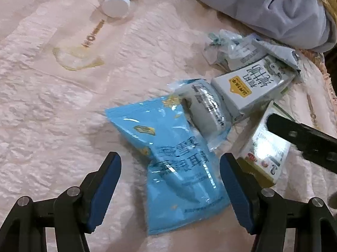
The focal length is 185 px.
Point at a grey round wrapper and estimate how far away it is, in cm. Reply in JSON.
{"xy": [207, 108], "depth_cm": 17.5}
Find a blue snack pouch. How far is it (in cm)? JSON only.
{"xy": [172, 155], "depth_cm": 14.4}
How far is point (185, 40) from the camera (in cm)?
25.9
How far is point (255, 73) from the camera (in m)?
0.197
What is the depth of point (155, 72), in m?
0.217
